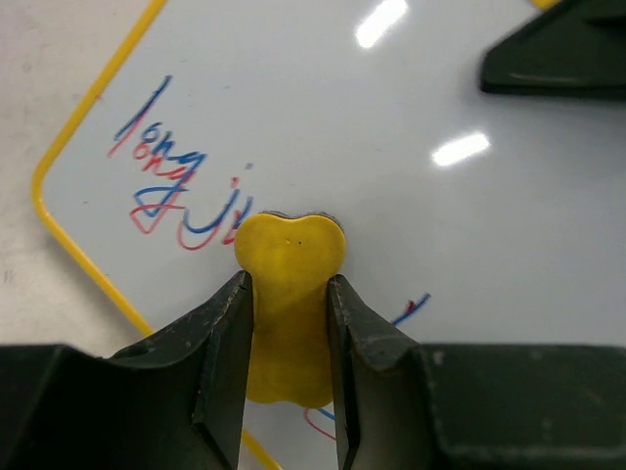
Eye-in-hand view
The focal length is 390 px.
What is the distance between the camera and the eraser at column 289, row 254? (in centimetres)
Roughly 13 centimetres.

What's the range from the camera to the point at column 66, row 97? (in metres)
Approximately 0.25 metres.

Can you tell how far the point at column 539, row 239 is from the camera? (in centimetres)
Somewhere near 14 centimetres.

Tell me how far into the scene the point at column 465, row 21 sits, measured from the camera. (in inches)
Approximately 5 inches.

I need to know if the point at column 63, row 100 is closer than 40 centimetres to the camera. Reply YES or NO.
YES

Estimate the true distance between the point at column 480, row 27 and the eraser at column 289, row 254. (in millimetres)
About 107 millimetres, straight-line.

